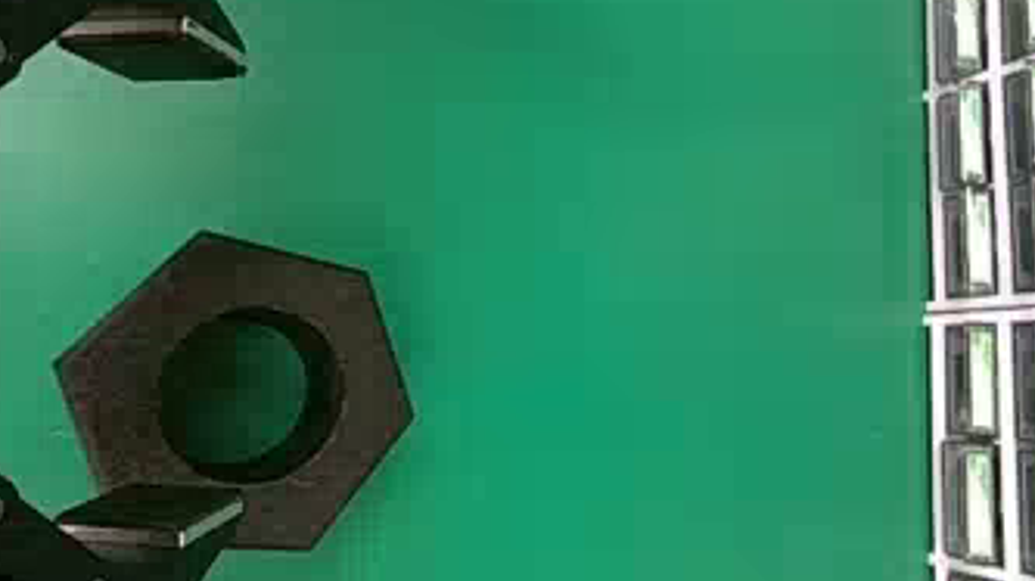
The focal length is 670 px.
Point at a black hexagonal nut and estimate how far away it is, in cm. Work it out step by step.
Location: (228, 278)
Edge pixels: (127, 298), (361, 482)
Apparent size = sqrt((361 - 127)^2 + (482 - 298)^2) = 298 px
Actual size ≈ 8.4 cm
Distance from the camera = focal length * actual size / apparent size = 670 * 8.4 / 298 = 18.9 cm
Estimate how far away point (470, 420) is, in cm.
27.9
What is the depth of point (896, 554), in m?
0.427
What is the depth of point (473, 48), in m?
0.297
